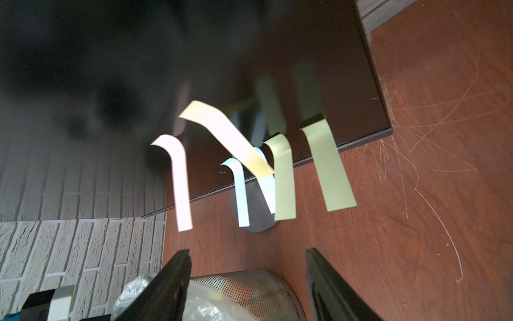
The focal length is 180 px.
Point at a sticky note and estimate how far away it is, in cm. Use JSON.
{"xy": [200, 113], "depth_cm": 12.4}
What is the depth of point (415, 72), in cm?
30.7
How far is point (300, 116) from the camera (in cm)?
14.6
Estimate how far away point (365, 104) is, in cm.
13.9
